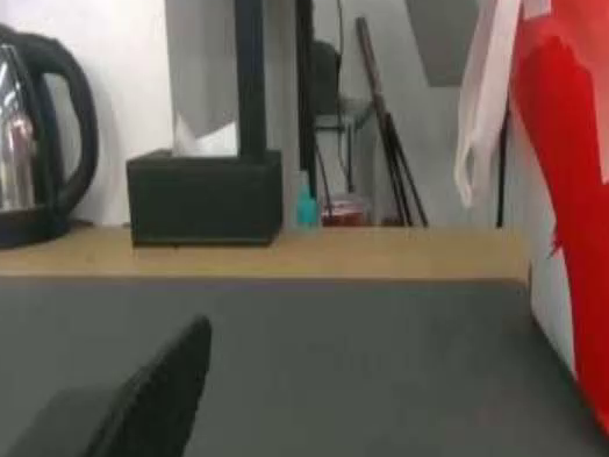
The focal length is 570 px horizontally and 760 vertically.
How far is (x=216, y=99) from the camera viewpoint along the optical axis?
1112 mm

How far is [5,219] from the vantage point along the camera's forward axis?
34.81 inches

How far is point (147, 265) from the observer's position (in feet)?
2.60

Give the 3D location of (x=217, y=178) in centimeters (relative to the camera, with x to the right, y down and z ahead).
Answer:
(-11.7, -5.1, 84.4)

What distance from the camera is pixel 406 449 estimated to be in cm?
37.3

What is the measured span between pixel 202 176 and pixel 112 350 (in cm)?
32.2

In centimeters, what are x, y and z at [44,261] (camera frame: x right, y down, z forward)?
(-34.4, 3.5, 83.2)

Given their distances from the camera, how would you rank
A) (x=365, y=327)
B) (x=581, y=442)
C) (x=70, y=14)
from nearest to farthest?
(x=581, y=442), (x=365, y=327), (x=70, y=14)

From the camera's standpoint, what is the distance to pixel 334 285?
0.68 m

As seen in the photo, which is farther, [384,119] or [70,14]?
[384,119]

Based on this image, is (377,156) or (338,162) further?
(377,156)

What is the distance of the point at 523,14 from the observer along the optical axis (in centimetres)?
35.3

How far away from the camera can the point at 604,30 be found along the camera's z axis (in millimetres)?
302

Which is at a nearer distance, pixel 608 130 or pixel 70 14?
pixel 608 130

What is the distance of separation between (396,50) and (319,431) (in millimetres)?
3021

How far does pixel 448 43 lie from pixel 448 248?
1.27 metres

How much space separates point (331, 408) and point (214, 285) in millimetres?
311

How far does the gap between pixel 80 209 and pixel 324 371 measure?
0.67 m

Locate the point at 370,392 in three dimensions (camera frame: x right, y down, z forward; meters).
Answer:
(0.053, 0.098, 0.446)

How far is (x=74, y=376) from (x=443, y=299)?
365 mm

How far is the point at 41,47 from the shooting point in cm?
89.8

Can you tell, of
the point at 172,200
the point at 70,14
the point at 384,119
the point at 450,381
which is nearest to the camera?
the point at 450,381

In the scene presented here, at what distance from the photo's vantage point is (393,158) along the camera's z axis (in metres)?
3.33
